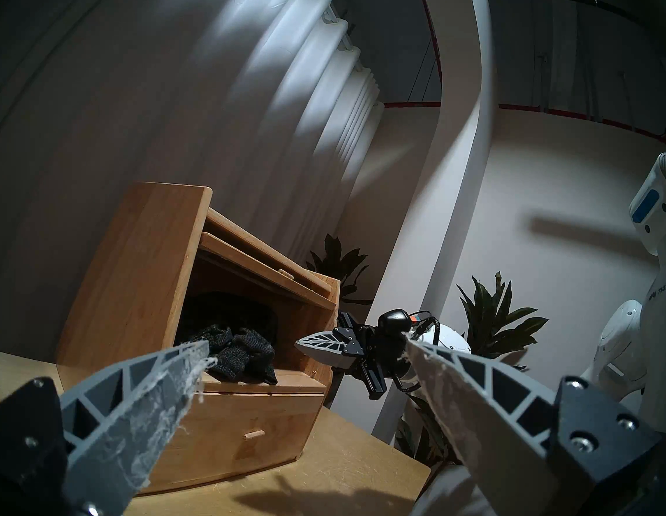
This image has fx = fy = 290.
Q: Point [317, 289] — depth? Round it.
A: approx. 0.6 m
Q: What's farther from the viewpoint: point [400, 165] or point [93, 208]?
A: point [400, 165]
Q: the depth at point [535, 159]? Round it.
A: approx. 1.8 m
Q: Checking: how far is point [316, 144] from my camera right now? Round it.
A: approx. 1.8 m
